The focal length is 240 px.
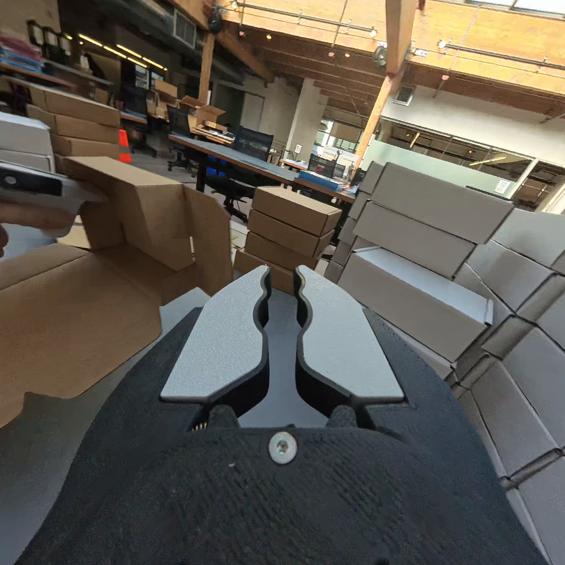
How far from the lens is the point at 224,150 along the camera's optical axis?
2214 millimetres

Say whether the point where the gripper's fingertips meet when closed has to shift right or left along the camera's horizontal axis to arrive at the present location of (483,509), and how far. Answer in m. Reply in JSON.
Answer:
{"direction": "right", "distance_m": 0.038}

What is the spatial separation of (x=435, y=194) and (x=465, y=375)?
234mm

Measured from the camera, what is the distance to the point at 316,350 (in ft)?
0.25

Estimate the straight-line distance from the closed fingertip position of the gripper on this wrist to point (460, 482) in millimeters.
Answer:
114

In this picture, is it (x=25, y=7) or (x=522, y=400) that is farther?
(x=25, y=7)

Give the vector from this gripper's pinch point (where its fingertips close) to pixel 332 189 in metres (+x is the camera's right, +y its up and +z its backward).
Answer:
(0.352, 0.643, -1.512)

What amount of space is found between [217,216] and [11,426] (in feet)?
0.77

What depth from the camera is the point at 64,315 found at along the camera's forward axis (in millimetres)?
205

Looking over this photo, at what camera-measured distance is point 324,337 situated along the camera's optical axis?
8.2 cm

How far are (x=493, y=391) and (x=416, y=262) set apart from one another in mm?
175

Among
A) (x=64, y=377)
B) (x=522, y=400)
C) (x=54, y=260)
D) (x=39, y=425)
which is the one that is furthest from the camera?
(x=54, y=260)

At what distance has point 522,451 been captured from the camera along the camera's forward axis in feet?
0.69

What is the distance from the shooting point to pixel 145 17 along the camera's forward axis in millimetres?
4941

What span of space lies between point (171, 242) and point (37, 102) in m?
0.71

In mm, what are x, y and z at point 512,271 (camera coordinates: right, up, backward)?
(288, 14, -297)

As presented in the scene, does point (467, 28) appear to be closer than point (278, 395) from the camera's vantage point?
No

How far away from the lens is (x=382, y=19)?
15.693 feet

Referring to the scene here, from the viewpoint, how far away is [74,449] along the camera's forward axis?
0.19m

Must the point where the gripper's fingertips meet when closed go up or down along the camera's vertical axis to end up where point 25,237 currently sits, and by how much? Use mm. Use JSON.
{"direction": "up", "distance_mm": 68}

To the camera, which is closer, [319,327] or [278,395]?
[319,327]

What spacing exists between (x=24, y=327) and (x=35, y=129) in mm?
548

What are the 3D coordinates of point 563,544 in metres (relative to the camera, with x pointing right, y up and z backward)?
(0.193, -0.180, -0.163)

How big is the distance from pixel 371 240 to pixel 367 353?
32.5cm

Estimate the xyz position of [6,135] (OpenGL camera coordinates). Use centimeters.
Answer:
(-54.1, 28.9, -46.5)

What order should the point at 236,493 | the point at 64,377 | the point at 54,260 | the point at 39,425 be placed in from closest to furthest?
the point at 236,493
the point at 64,377
the point at 39,425
the point at 54,260

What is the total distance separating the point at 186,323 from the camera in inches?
3.43
